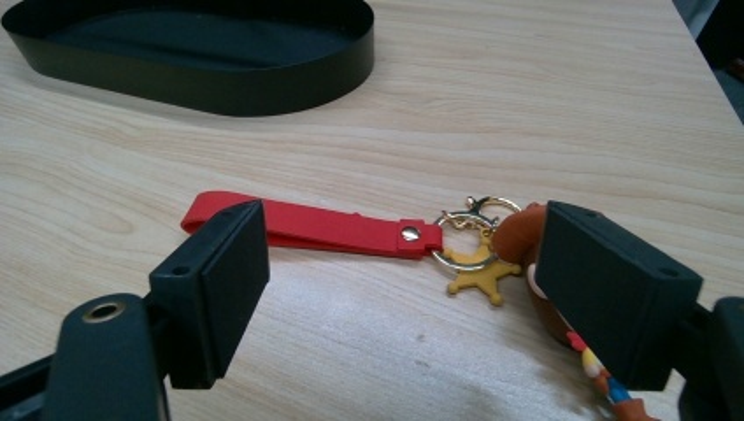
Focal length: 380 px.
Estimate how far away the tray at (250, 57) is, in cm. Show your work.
True size: about 24.9 cm
Opposite edges: (25, 57), (372, 57)
Size in pixels = 372 - 25 = 347 px
Depth = focal length * true size / size in pixels = 380 * 24.9 / 347 = 27.3 cm
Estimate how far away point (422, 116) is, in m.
0.231
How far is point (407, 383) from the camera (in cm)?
12.0
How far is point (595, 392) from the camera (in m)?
0.117
